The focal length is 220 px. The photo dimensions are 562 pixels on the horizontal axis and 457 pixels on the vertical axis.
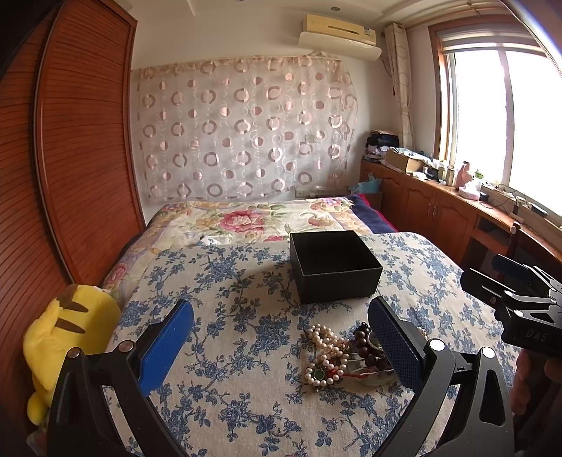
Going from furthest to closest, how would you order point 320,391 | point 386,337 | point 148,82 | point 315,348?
point 148,82, point 315,348, point 320,391, point 386,337

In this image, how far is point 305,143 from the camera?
2043 millimetres

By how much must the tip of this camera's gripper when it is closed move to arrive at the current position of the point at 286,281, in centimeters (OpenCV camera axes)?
(1.0, 3.7, 23.9)

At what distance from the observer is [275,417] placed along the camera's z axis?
0.17 meters

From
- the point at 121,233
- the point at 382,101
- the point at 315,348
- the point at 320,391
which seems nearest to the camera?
the point at 320,391

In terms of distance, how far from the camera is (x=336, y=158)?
2.13 meters

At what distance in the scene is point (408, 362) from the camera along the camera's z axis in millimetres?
63

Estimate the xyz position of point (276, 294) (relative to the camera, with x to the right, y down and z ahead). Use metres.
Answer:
(-0.007, 0.088, 0.341)

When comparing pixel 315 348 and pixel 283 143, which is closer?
pixel 315 348

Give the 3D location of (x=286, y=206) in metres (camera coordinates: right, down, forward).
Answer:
(0.038, -0.221, 1.446)

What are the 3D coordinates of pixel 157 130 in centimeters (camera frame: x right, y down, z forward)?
(-122.6, -108.2, 169.1)

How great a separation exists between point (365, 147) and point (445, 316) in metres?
2.31

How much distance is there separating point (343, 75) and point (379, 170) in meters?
1.10

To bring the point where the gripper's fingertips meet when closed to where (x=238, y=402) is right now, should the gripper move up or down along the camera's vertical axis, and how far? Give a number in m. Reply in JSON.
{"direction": "down", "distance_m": 0.141}

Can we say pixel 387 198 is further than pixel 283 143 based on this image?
No

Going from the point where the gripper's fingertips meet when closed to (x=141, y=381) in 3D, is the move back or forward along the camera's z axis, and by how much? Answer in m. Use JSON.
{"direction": "back", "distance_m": 0.079}

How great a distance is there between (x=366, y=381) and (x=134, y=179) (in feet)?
4.74

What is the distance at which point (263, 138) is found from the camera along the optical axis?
1.96 m

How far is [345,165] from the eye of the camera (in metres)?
2.19

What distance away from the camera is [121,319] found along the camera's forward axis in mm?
261

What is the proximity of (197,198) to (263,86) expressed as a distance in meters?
1.32

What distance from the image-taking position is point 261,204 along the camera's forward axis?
1.45 meters

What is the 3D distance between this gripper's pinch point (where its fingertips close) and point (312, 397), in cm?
15.3

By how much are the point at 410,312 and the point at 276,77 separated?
219.5 centimetres

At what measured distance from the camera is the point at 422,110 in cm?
152.5

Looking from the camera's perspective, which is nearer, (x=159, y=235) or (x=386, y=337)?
(x=386, y=337)

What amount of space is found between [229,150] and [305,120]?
0.82 metres
